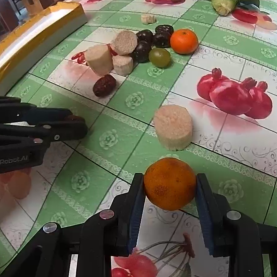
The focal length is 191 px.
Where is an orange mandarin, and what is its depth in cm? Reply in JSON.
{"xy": [170, 187], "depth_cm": 9.7}
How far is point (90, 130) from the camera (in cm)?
19.3
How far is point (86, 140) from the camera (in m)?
0.187
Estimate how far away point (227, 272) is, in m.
0.116
